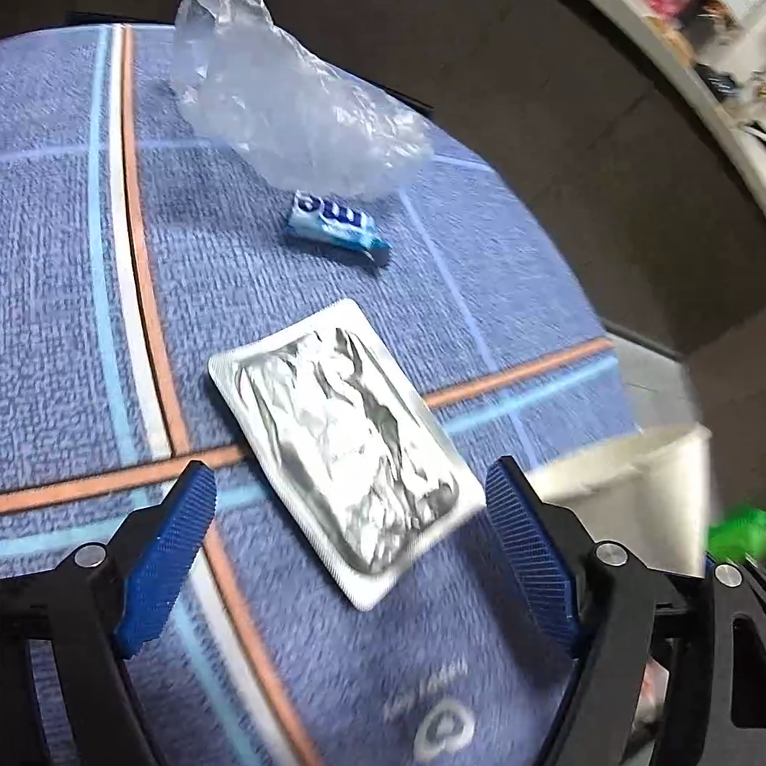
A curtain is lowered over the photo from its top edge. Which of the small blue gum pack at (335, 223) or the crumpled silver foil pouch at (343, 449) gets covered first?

The small blue gum pack

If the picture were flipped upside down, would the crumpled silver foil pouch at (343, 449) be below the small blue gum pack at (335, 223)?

No

